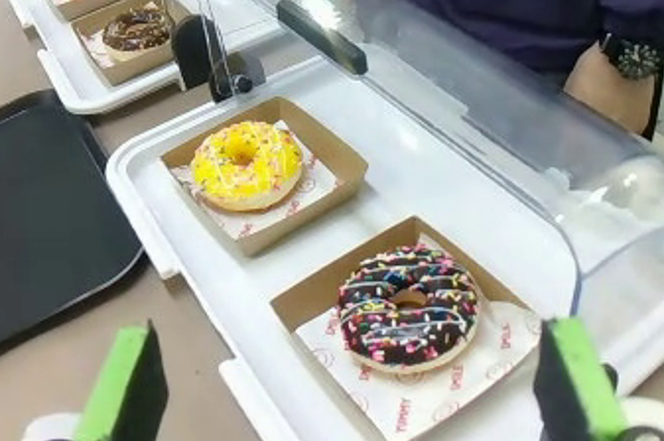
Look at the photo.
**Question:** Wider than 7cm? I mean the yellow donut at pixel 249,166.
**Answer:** yes

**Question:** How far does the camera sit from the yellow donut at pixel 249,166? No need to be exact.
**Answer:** Estimated at 59cm.

